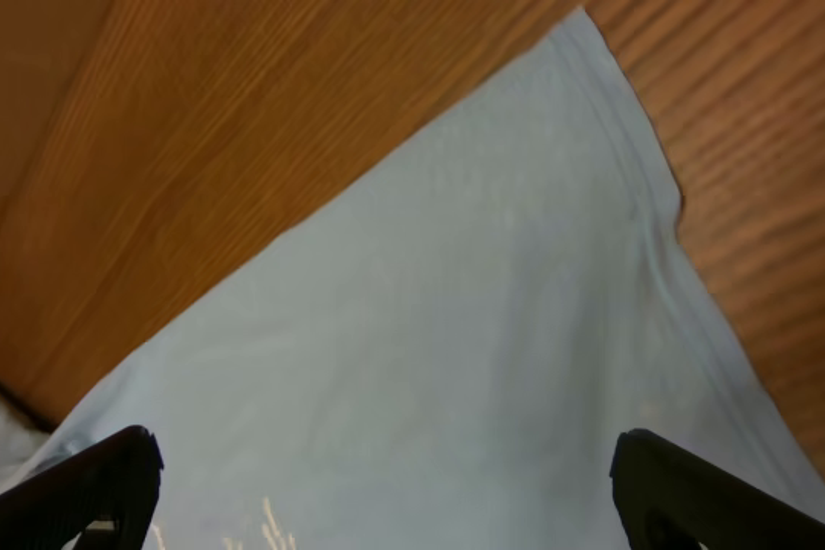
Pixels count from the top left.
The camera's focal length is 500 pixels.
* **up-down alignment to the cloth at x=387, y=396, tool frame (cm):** down 9
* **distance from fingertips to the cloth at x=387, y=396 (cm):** 16
